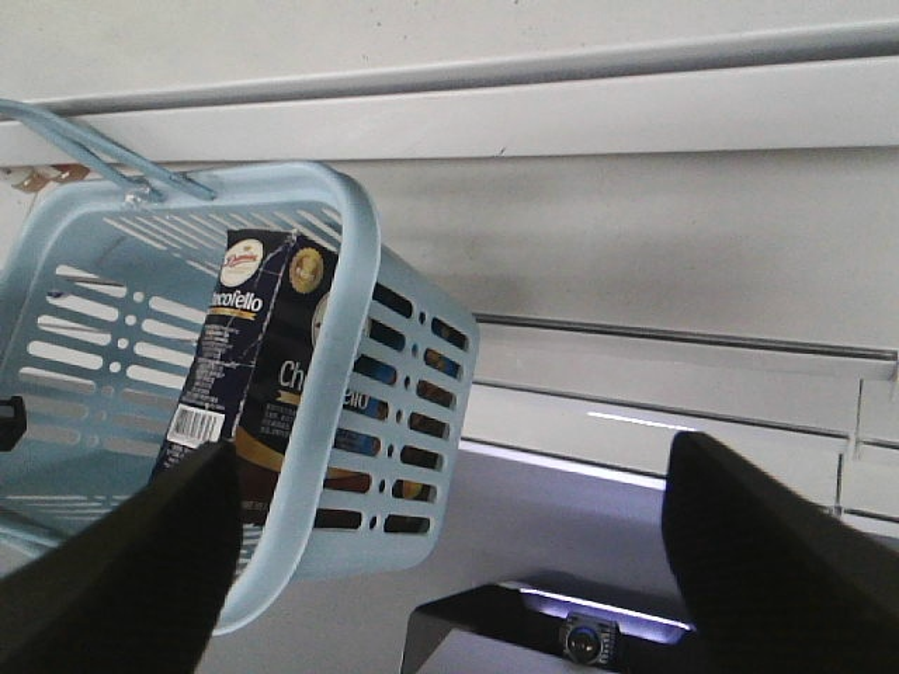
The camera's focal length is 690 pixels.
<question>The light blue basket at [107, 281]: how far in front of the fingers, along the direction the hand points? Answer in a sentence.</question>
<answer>The remaining forward travel before the fingers are even with the light blue basket at [107, 281] is 0.325 m.</answer>
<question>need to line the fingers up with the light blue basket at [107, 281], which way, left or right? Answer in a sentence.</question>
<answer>From the hand's current position, the light blue basket at [107, 281] is to the left.</answer>
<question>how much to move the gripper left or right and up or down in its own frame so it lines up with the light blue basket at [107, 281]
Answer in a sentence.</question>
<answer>The in-plane displacement from the gripper axis to the light blue basket at [107, 281] amounts to 0.215 m to the left and 0.071 m down.</answer>
